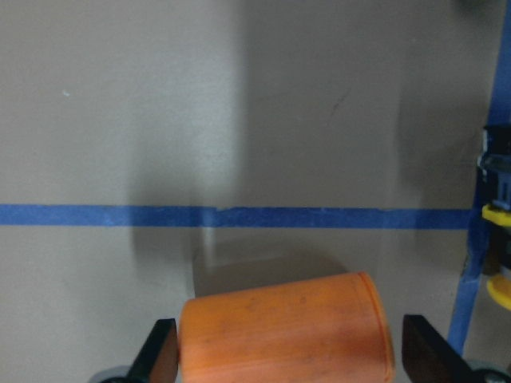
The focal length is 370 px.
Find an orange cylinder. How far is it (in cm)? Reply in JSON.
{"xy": [314, 330], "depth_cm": 14.1}
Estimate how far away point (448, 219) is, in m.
0.170
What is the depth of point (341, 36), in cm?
14.7
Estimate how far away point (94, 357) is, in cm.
18.6
